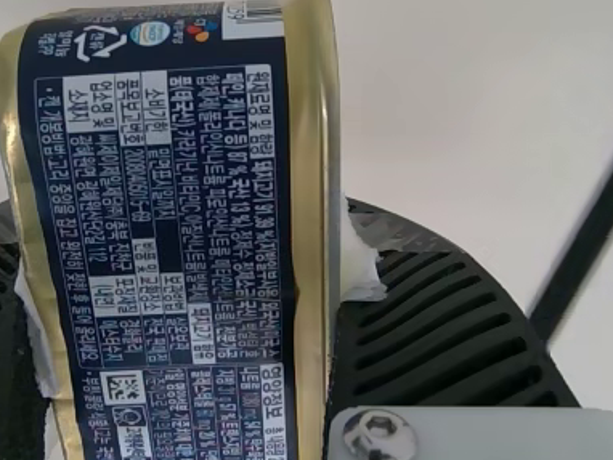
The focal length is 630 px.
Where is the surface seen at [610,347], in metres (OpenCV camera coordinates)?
(0.139, 0.054, 0.306)

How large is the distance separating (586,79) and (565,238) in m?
0.068

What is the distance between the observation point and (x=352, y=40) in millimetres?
244

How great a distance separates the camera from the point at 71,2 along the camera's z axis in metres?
0.218

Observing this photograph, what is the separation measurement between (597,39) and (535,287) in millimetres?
108

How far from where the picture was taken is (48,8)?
217mm

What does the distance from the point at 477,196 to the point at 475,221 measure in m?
0.011

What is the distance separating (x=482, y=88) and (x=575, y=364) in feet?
0.456

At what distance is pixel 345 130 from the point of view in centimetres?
25.3

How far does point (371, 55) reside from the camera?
24.7 cm

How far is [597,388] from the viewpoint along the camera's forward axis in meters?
0.310

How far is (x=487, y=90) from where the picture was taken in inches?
10.28

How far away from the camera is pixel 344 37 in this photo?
0.797 feet

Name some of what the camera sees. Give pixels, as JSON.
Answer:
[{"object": "can", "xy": [162, 244]}]

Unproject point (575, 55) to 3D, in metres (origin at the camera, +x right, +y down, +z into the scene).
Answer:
(0.109, -0.072, 0.265)
